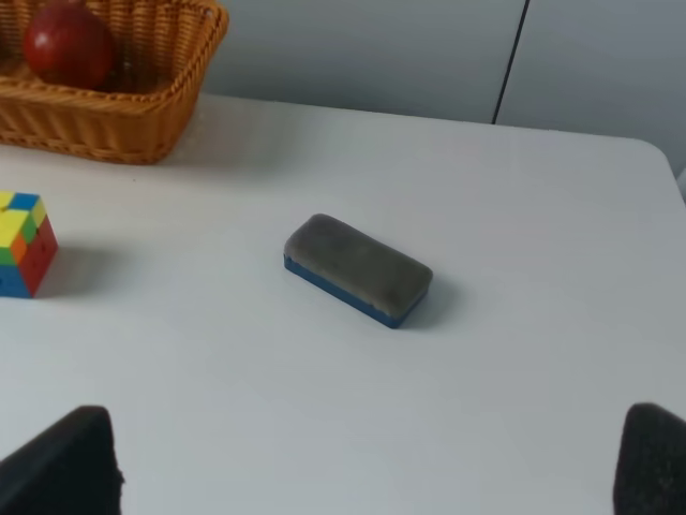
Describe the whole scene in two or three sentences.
The camera looks down at a white tabletop with a grey-and-blue eraser lying near the middle. On the left are a puzzle cube, cut off by the edge of the photo, and a brown wicker basket holding a round, dark red object. Plain grey panels stand behind the table, and two dark gripper fingers show at the bottom corners.
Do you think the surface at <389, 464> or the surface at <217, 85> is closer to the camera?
the surface at <389, 464>
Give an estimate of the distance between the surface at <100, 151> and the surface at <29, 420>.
256 millimetres
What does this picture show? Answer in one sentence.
A white table holds a grey-and-blue eraser, part of a colourful puzzle cube and a wicker basket with a round red object in it, with dark gripper fingers at the lower corners.
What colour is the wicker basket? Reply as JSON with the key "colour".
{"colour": "brown"}
